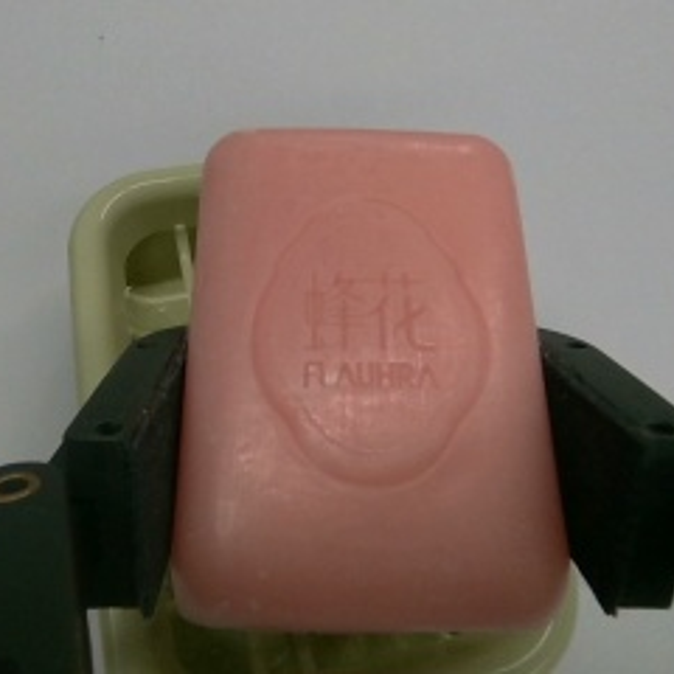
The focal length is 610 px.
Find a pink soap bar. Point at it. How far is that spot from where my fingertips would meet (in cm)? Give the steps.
Where the fingertips would meet: at (344, 372), depth: about 11.2 cm
Pink soap bar: at (369, 515), depth: about 6.7 cm
Ahead = object depth - fingertip depth = 6.7 - 11.2 = -4.5 cm
Right of the fingertips: about -0.2 cm
Down from the fingertips: about 1.3 cm
Straight-line distance = sqrt(ahead^2 + right^2 + down^2) = sqrt((-4.5)^2 + (-0.2)^2 + 1.3^2) = 4.7 cm
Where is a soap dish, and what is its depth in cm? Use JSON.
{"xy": [139, 217], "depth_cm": 14.2}
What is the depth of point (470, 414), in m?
0.071
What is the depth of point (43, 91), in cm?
19.6
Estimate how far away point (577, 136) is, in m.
0.200
